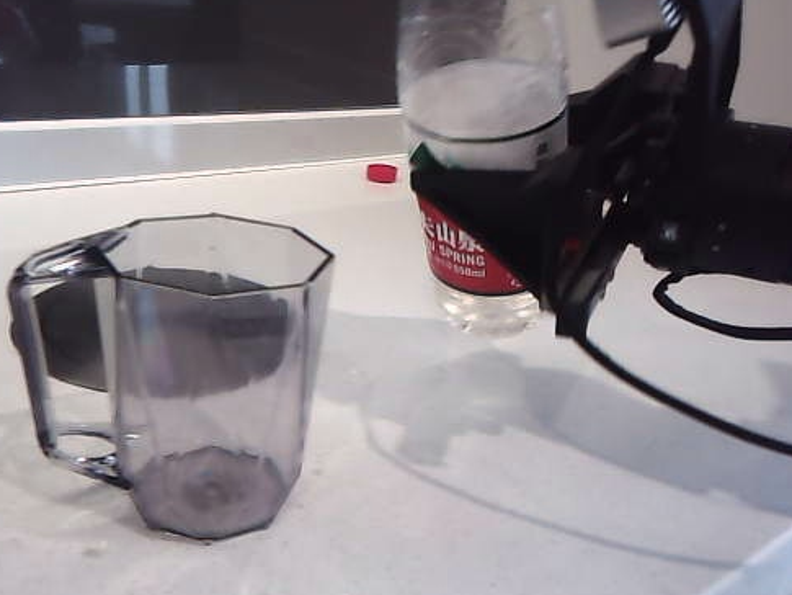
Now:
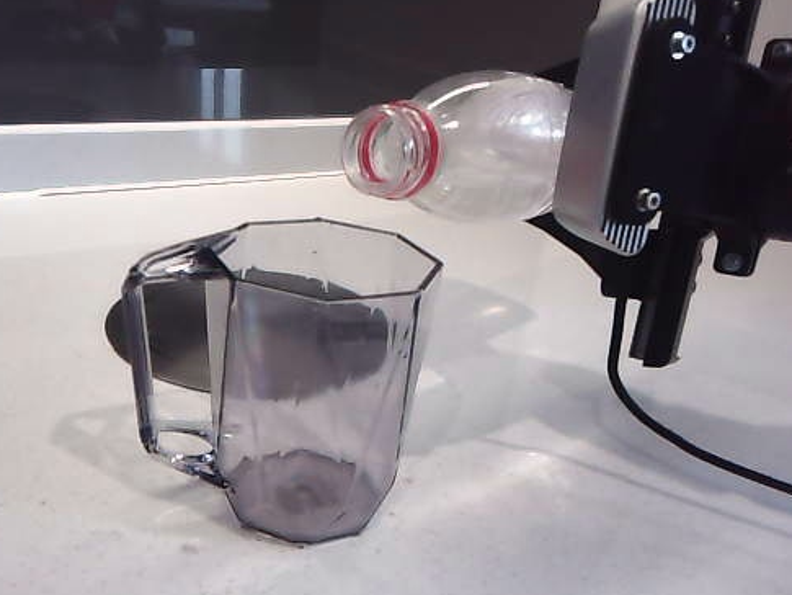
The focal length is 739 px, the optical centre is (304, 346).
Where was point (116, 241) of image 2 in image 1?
[29, 242]
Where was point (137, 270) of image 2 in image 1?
[24, 270]
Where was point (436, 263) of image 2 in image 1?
[328, 255]
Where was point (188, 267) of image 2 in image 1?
[73, 265]
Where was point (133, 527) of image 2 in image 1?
[34, 533]
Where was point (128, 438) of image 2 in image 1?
[29, 444]
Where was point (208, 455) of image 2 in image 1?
[110, 457]
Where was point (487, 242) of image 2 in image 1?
[403, 236]
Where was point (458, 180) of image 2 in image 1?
moved
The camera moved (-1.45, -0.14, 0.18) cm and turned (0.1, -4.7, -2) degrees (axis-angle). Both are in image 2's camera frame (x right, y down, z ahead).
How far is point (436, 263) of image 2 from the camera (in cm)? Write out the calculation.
Match in image 1: (328, 255)
Lens distortion: small
With the camera's turn undone = (328, 255) rotated by (-0.1, 4.7, 2) degrees = (392, 258)
Shift in x = 392 - 436 = -44 px
Pixels from centre = 392 - 304 = 88 px
Depth = (focal length · move right - pixels from centre · move ahead) / shift = (739 · (-1.45) - 88 · 0.18) / (-44) = (-1071.55 - 15.84) / (-44) = -1087.39 / (-44) = 24.7 cm
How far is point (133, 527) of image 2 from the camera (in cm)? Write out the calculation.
Match in image 1: (34, 533)
Lens distortion: small
With the camera's turn undone = (34, 533) rotated by (-0.1, 4.7, 2) degrees = (95, 521)
Shift in x = 95 - 133 = -38 px
Pixels from centre = 95 - 304 = -209 px
Depth = (focal length · move right - pixels from centre · move ahead) / shift = (739 · (-1.45) - (-209) · 0.18) / (-38) = (-1071.55 - (-37.62)) / (-38) = -1033.93 / (-38) = 27.2 cm
